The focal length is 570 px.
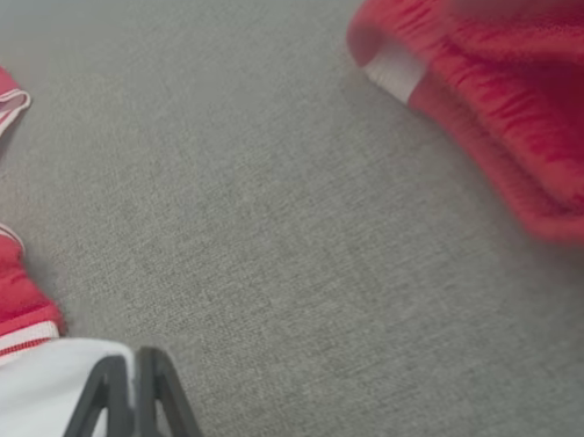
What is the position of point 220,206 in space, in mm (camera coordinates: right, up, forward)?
(-23, 4, 191)

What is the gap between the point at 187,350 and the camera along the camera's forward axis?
0.161 meters

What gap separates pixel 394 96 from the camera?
0.194 metres

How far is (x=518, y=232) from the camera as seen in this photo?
157 mm

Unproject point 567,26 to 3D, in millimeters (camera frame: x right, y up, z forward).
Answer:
(54, 38, 144)

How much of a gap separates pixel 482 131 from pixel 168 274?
3.62 inches

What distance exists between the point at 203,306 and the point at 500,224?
7.8cm

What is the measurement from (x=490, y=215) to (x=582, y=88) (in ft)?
0.108

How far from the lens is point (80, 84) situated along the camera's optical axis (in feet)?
0.933

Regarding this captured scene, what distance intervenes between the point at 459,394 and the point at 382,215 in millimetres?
53

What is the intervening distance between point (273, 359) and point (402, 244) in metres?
0.045

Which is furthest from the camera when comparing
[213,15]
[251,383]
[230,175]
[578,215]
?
[213,15]

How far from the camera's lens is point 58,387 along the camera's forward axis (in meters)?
0.124

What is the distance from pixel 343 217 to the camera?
17.4 centimetres

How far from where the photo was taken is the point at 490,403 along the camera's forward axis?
0.135 meters

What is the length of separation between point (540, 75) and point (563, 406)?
7.2 centimetres

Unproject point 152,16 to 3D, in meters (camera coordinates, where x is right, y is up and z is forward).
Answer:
(-0.070, 0.102, 0.299)

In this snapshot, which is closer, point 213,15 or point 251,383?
point 251,383

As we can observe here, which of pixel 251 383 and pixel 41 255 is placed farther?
pixel 41 255

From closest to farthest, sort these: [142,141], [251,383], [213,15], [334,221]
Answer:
[251,383], [334,221], [142,141], [213,15]

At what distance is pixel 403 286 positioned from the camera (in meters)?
0.156

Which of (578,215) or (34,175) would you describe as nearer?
(578,215)

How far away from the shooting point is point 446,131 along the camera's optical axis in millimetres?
180
